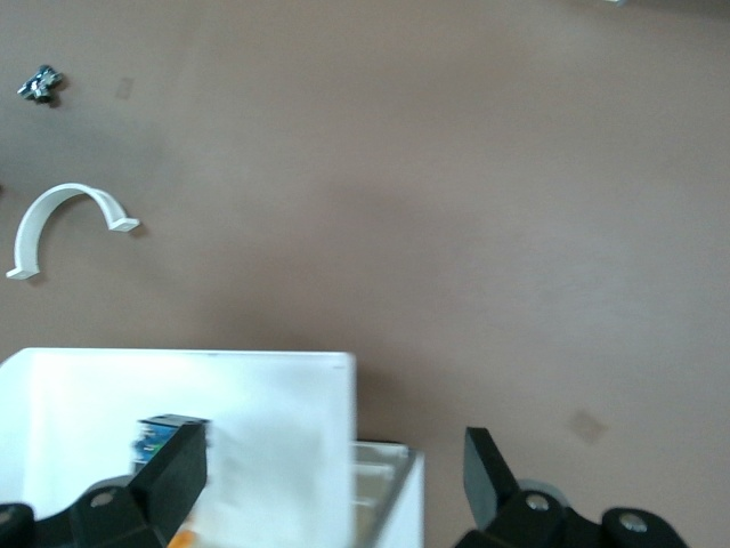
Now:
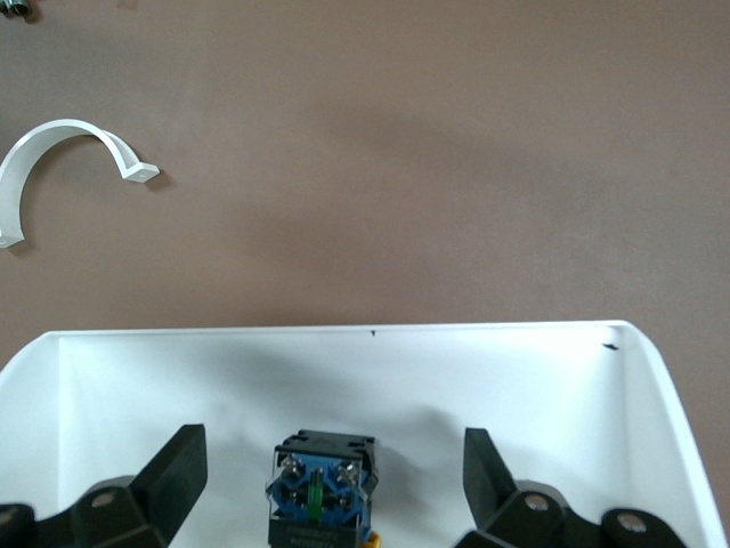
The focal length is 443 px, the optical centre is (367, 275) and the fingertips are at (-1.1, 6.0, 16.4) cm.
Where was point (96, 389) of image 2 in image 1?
[63, 396]
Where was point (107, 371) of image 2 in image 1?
[75, 382]
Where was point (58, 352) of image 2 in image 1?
[31, 364]
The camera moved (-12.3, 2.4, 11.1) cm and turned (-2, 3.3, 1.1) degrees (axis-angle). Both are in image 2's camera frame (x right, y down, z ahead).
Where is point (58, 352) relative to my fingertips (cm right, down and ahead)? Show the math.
Same point in image 1: (31, 364)
Lens distortion: too large to triangulate
Estimated depth ≈ 21.0 cm
Right of the camera ≈ -14.9 cm
Down from the camera ≈ 3.7 cm
Offset = (right, down, depth) - fingertips = (-14.9, 3.7, 21.0) - (-1.1, 6.0, 16.4) = (-13.8, -2.3, 4.6) cm
Would closing now pinch that exact spot? no
